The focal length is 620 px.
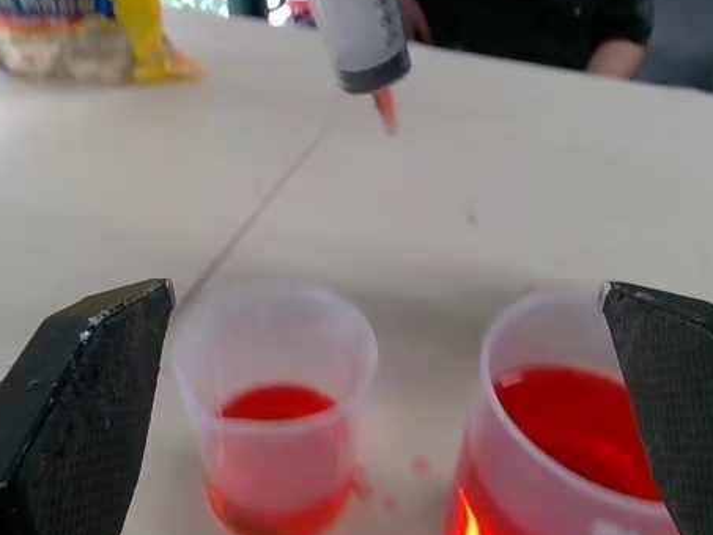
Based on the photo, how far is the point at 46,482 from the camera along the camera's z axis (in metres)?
0.060

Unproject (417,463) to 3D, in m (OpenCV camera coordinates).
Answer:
(0.028, 0.091, 0.291)

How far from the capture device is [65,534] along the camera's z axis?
0.208ft

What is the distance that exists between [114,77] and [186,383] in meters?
0.444

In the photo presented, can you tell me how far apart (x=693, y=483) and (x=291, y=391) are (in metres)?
0.206

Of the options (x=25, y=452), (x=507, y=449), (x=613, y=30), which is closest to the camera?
(x=25, y=452)

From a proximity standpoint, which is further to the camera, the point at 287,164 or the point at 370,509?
the point at 287,164

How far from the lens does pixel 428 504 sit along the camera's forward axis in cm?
27.6

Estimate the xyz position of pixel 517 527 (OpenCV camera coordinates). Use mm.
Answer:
(49, 81, 195)

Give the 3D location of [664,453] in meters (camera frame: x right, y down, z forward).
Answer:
(0.042, 0.025, 0.085)

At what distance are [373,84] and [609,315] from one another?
9.26 inches

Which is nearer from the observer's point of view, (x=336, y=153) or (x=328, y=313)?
(x=328, y=313)

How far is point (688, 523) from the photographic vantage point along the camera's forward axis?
0.080 metres

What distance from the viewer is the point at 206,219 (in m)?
0.431

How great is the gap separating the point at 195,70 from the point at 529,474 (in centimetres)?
54.8

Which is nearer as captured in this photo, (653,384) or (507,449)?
(653,384)

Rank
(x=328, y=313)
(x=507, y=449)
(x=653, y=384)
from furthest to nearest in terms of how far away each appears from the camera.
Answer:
(x=328, y=313)
(x=507, y=449)
(x=653, y=384)

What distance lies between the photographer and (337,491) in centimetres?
25.1

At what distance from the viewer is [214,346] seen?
0.840 feet

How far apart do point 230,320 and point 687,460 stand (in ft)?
0.648

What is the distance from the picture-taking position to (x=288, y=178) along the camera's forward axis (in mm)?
481

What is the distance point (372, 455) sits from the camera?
294 mm
